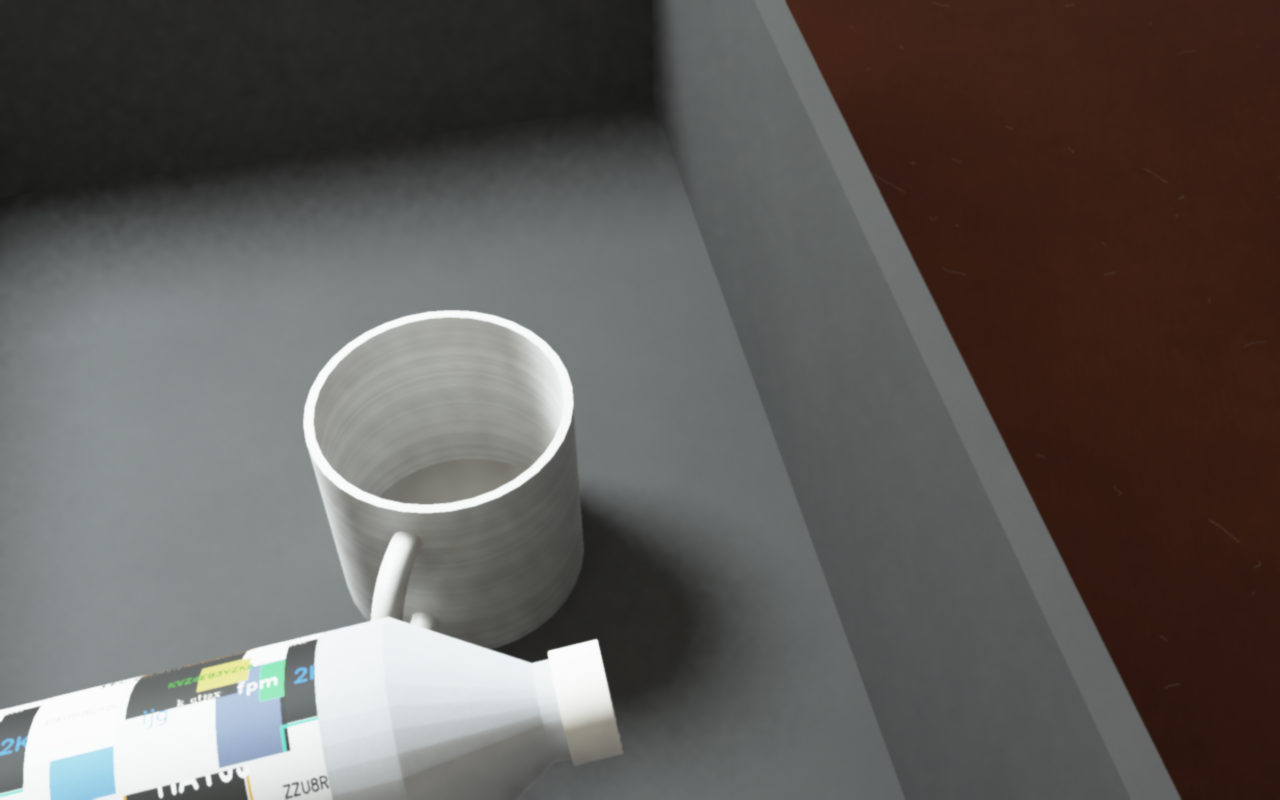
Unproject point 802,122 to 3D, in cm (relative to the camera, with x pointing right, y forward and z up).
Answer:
(5.2, 47.7, 9.0)

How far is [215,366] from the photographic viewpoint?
62.9 centimetres

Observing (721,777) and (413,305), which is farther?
(413,305)

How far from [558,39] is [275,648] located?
41.0 centimetres

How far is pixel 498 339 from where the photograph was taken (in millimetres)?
532

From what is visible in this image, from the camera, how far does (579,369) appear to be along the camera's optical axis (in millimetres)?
625

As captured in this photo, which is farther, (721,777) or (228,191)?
(228,191)

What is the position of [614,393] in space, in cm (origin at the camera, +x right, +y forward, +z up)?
(-1.1, 61.6, 0.3)

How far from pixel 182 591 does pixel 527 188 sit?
0.257 m

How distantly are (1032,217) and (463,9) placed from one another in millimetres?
281

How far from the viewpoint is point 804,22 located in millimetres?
796

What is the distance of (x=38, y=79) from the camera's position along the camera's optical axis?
66.4 cm

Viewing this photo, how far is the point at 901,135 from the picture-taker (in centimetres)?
73.1

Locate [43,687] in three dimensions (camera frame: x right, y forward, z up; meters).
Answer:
(-0.213, 0.526, -0.102)

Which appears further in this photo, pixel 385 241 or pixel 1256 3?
pixel 1256 3

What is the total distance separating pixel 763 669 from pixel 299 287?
27.9 cm

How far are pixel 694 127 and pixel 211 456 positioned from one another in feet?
0.820

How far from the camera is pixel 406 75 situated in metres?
0.703

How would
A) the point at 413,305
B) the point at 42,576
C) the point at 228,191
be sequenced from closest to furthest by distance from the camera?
the point at 42,576 → the point at 413,305 → the point at 228,191

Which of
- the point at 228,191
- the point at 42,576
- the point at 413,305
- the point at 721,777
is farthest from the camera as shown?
the point at 228,191

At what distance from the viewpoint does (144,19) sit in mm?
653

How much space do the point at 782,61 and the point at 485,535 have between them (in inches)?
7.27

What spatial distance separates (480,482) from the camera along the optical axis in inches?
22.84
